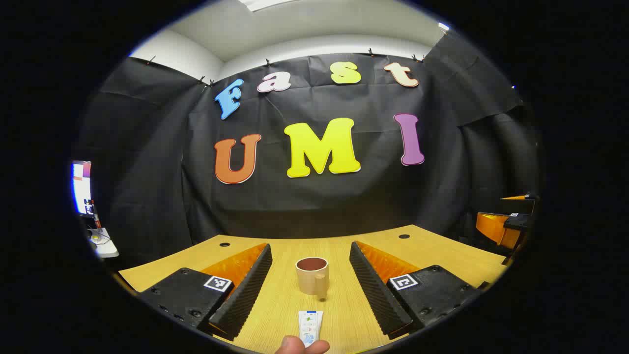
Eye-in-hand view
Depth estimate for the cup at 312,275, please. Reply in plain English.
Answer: The z-distance from the camera to the cup at 312,275 is 269 mm.
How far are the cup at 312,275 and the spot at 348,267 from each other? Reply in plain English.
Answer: The Euclidean distance from the cup at 312,275 to the spot at 348,267 measures 180 mm.
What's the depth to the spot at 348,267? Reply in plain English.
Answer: The spot at 348,267 has a depth from the camera of 394 mm.
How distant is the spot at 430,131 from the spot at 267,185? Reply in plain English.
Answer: A string stretched from the spot at 267,185 to the spot at 430,131 would measure 927 mm.
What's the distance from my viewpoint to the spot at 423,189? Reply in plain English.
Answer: The depth of the spot at 423,189 is 642 mm.
